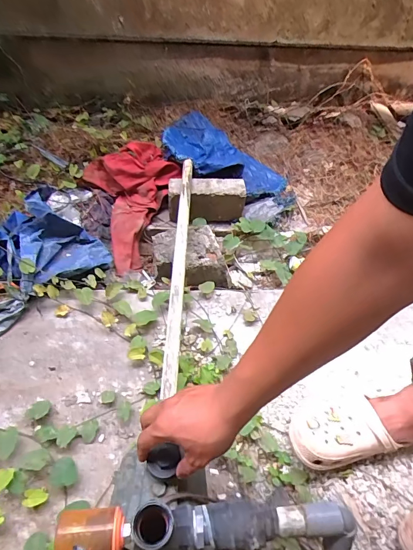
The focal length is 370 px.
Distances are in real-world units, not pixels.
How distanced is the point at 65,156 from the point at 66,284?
1.459 ft

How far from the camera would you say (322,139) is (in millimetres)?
1227

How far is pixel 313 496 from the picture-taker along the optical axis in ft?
2.075

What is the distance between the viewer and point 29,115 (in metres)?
1.161

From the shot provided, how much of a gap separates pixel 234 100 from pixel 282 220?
54.1 centimetres

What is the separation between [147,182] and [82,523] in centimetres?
80.7

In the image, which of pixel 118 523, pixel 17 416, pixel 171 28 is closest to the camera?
pixel 118 523

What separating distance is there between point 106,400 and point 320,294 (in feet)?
1.777

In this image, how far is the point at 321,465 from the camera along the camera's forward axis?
0.614m

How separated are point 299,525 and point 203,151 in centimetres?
91.4

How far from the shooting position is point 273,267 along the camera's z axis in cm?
97.4

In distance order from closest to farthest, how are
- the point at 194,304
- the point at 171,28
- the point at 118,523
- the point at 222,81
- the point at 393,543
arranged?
1. the point at 118,523
2. the point at 393,543
3. the point at 194,304
4. the point at 171,28
5. the point at 222,81

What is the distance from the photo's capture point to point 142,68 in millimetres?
1156

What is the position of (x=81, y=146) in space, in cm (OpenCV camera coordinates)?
(-36.5, -37.3, 106.7)

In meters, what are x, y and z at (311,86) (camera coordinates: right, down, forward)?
(0.374, -0.673, 1.308)

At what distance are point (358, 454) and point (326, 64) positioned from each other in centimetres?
123.0

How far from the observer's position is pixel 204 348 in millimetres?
795

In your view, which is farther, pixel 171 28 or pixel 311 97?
pixel 311 97

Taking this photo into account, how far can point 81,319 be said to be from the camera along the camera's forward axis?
82.1 centimetres

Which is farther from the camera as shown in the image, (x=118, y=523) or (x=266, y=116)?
(x=266, y=116)

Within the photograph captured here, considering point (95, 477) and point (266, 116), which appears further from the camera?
point (266, 116)

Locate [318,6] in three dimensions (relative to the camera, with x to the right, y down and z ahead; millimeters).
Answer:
(336, -808, 1101)

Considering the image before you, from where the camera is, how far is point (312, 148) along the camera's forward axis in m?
1.198
